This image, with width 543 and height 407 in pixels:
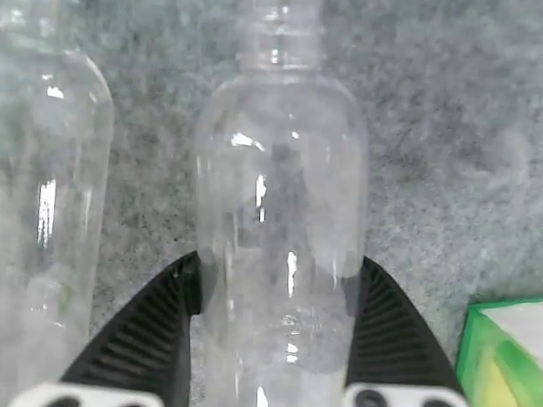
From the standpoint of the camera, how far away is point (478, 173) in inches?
6.32

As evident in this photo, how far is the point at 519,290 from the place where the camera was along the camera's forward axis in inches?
7.28

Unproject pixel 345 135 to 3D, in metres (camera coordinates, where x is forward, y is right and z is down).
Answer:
(0.136, 0.024, -0.022)

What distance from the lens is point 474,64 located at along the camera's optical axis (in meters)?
0.145

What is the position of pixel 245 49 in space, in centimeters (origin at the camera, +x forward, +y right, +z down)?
(12.6, -0.8, -4.7)

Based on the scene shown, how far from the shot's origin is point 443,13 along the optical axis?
5.39 inches

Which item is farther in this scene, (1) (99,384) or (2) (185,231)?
(2) (185,231)

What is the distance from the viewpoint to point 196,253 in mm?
135

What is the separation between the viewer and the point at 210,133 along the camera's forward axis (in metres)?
0.128

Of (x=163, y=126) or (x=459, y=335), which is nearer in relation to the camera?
(x=163, y=126)

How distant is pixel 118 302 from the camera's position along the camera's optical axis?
0.489 feet

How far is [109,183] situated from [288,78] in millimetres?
67

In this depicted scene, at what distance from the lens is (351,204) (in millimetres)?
144

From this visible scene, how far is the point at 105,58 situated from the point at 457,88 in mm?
117

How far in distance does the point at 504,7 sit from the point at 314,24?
0.219 feet

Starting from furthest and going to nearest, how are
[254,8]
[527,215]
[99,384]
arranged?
[527,215]
[254,8]
[99,384]

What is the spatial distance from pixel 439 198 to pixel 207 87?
0.316ft

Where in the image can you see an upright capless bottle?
[280, 189]
